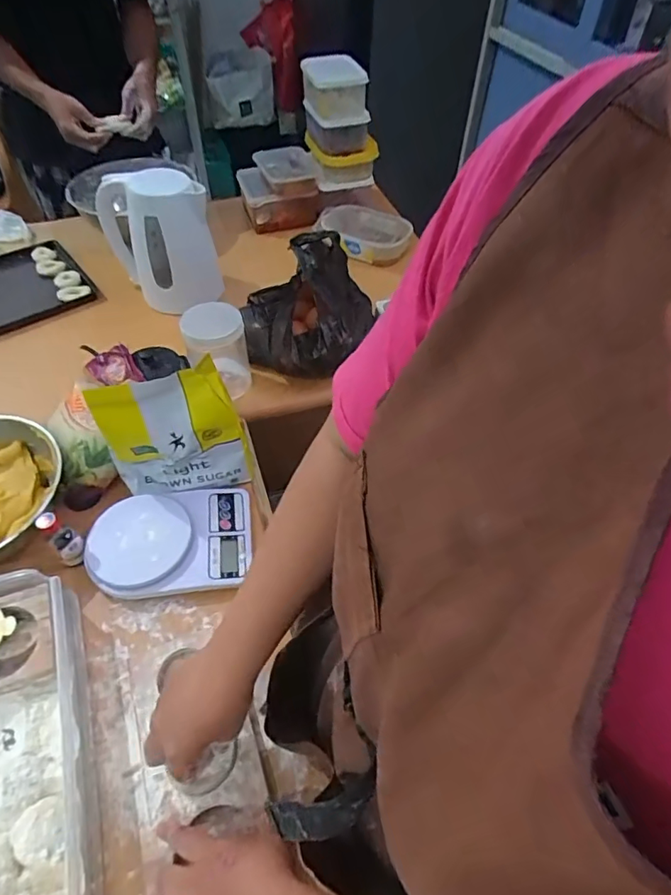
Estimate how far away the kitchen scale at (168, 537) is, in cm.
63.7
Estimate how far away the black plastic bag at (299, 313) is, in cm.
82.5
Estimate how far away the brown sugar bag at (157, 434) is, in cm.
62.8
